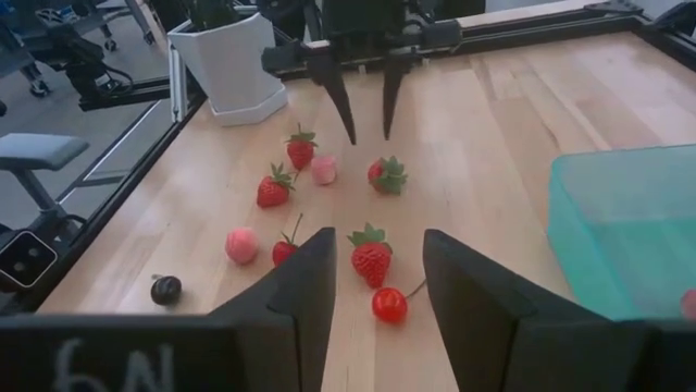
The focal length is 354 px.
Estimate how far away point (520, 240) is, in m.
0.30
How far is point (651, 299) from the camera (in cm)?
23.9
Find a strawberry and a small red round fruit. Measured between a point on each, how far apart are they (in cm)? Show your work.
Strawberry: pixel (372, 261), depth ≈ 27.8 cm
Small red round fruit: pixel (389, 305), depth ≈ 25.1 cm
Offset in the image plane ≈ 2.8 cm
Depth offset = 27.8 - 25.1 = 2.7 cm
Distance = sqrt(offset in the image plane^2 + depth offset^2) = sqrt(2.8^2 + 2.7^2) = 3.9 cm
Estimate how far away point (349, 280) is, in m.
0.30
